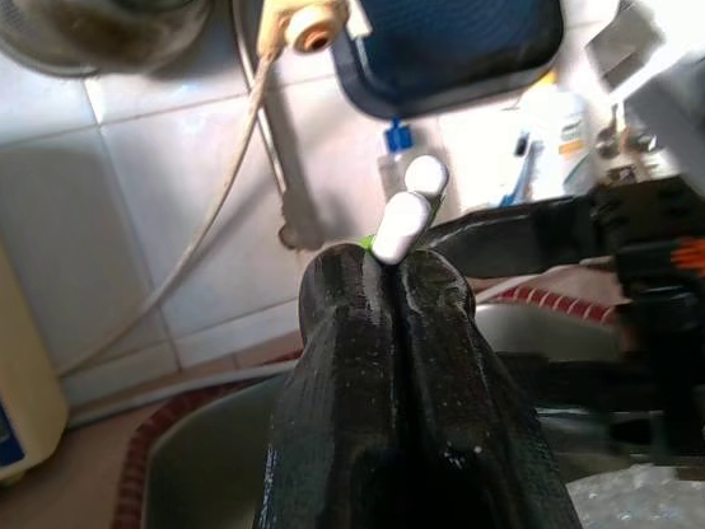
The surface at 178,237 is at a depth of 55.0 cm.
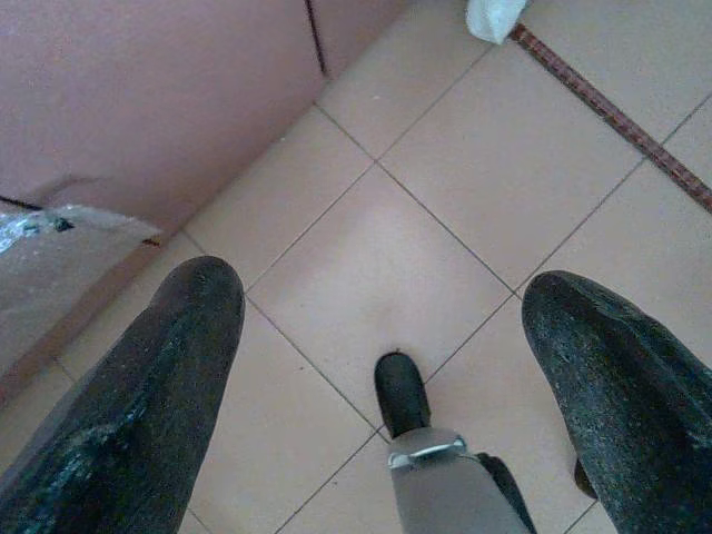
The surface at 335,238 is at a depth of 71.6 cm.
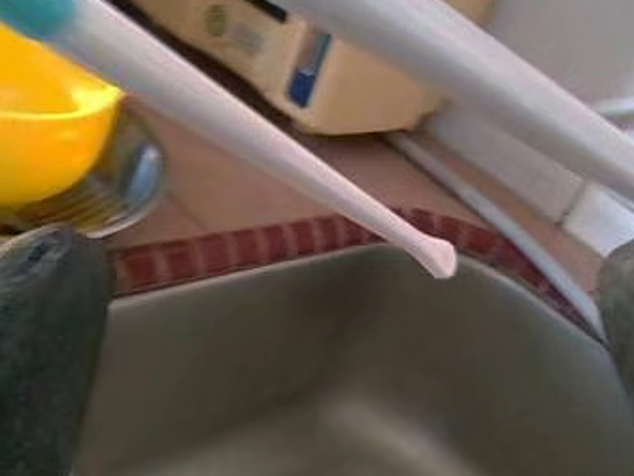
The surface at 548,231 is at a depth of 49.7 cm.
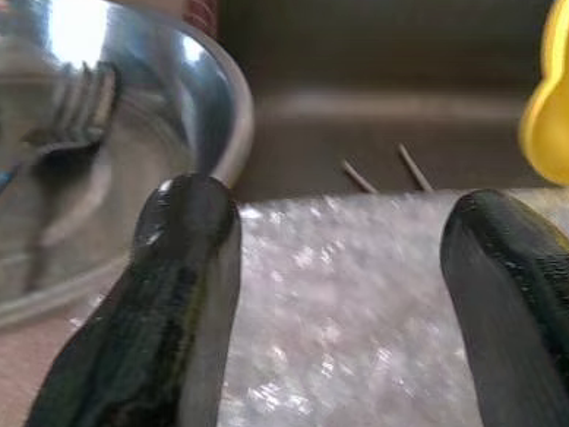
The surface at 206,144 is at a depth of 18.8 cm.
